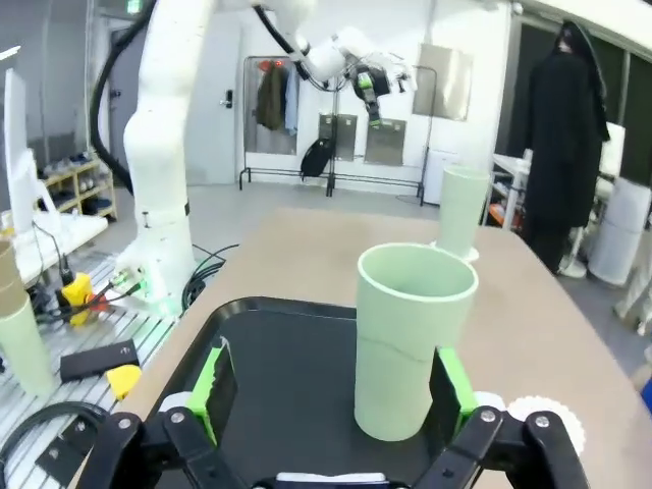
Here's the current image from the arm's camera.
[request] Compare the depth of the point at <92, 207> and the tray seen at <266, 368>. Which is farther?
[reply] Looks like the point at <92, 207>.
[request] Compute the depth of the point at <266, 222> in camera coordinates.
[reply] The point at <266, 222> sits about 777mm away.
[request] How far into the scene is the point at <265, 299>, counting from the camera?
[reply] The point at <265, 299> sits about 478mm away.
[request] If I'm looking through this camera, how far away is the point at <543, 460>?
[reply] Maybe 72mm.
